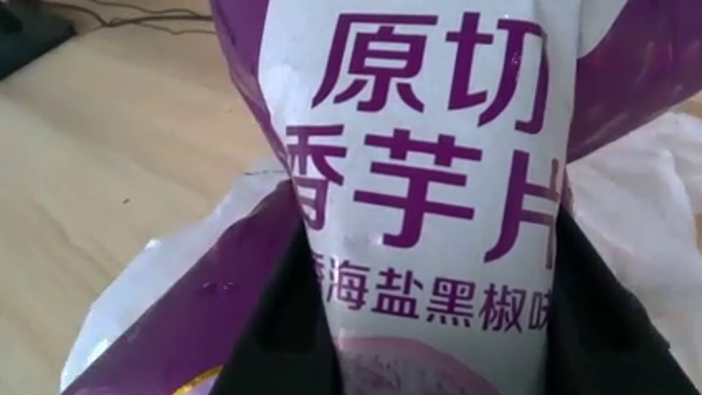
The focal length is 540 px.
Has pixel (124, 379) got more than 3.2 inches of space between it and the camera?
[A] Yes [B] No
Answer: A
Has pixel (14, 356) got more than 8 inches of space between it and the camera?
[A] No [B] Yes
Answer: B
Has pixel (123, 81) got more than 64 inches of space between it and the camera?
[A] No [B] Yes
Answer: A
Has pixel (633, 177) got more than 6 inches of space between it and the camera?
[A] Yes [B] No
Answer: A
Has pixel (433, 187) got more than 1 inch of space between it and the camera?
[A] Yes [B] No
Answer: A
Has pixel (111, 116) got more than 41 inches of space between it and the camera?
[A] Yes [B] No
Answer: B
